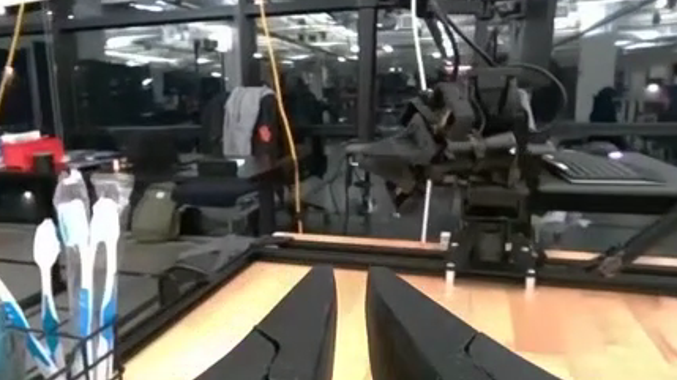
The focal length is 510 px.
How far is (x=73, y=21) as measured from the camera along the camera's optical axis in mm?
3920

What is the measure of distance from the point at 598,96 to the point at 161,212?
321.2 centimetres

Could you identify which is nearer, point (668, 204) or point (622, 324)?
point (622, 324)

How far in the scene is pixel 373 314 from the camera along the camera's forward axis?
95 millimetres

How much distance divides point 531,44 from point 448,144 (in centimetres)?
60.6

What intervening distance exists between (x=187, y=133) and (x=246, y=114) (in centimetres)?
72.9

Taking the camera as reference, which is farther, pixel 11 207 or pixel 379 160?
pixel 11 207

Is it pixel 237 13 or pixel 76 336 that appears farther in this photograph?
pixel 237 13

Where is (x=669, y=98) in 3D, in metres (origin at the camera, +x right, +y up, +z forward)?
(2.180, 0.604, 3.536)

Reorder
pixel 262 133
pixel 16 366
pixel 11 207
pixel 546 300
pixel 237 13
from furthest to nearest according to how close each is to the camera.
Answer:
pixel 11 207
pixel 237 13
pixel 262 133
pixel 546 300
pixel 16 366

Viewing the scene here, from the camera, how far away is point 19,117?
408.7 cm

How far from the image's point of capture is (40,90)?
4.02 m

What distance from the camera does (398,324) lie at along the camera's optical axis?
0.261 ft

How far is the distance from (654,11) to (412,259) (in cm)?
354.4

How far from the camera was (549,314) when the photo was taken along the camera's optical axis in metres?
0.63

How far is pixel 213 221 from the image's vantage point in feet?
12.24

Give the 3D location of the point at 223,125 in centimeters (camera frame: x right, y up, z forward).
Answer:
(-78.9, 44.0, 343.6)

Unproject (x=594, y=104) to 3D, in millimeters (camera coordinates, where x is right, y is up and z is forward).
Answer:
(1750, 586, 3652)

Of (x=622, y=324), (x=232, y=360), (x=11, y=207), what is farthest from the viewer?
(x=11, y=207)

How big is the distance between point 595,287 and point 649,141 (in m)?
3.38

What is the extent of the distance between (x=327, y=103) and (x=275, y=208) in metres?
1.46

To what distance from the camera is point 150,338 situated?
1.817 feet

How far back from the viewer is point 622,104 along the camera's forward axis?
3.61 meters
